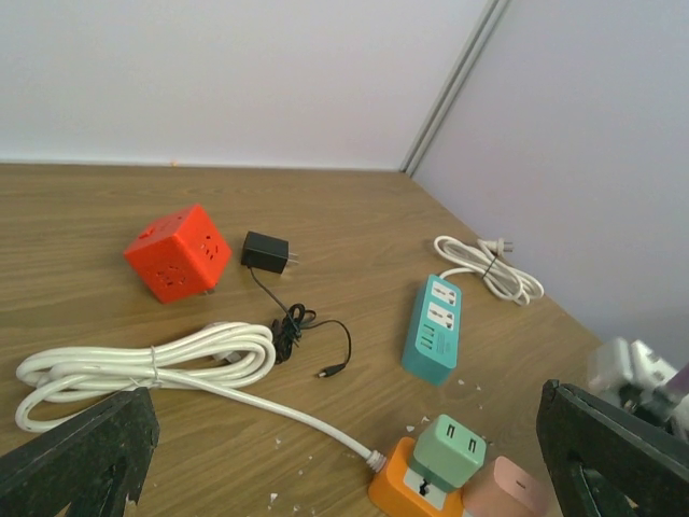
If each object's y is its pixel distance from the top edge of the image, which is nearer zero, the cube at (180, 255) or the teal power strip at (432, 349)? the cube
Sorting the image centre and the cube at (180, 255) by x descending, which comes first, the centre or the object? the centre
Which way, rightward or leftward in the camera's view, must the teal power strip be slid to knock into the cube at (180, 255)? leftward
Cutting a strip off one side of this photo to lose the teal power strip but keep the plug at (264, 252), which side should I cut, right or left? right
